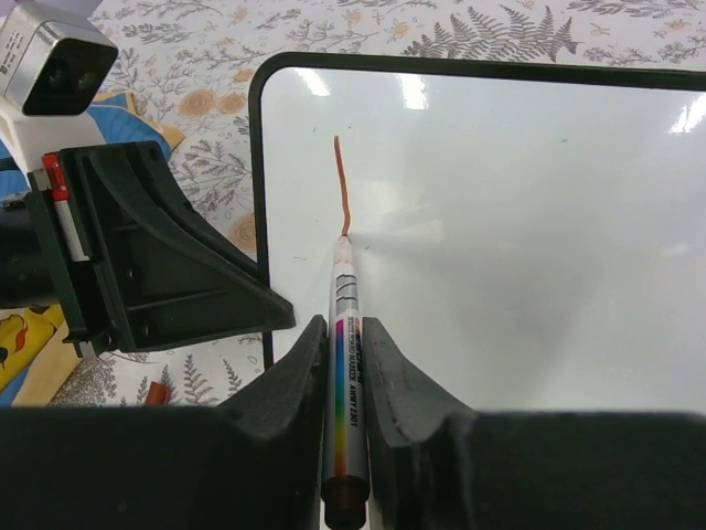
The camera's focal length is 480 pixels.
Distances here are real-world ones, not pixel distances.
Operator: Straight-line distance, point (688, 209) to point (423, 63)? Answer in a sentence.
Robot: The distance is about 10.7 cm.
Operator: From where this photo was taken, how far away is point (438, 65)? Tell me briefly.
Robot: 17.1 cm.
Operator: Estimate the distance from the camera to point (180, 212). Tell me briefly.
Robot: 24.1 cm or so.
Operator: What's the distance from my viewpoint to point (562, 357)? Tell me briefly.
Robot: 20.3 cm from the camera.
